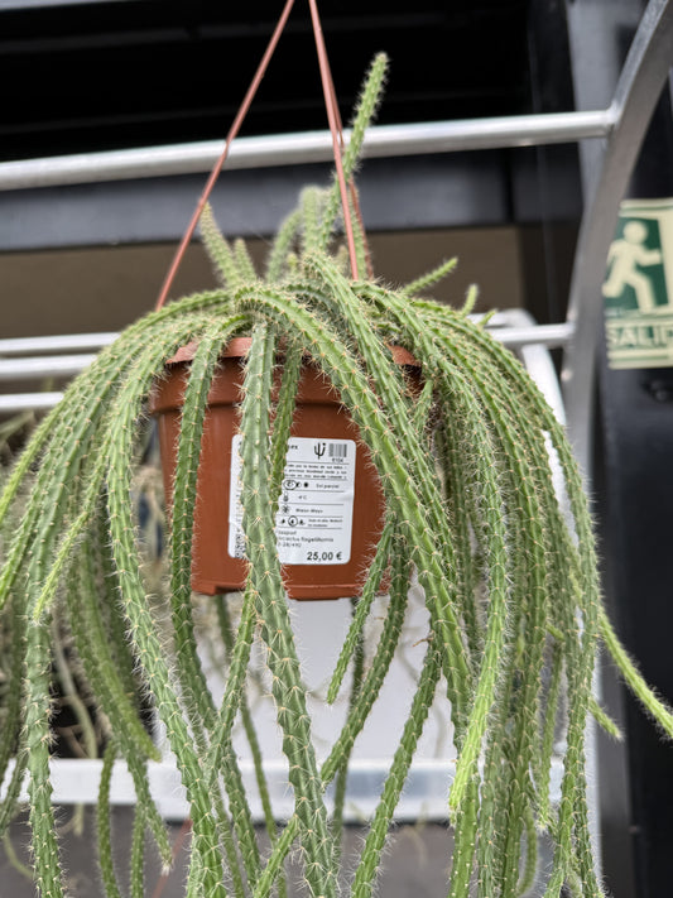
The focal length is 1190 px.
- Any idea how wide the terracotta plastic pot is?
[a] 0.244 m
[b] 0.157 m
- [b]
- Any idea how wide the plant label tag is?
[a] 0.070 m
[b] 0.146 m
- [a]
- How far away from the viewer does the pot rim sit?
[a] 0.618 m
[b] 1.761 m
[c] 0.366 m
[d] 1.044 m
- [a]
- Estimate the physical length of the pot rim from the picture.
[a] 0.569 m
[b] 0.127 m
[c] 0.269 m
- [b]
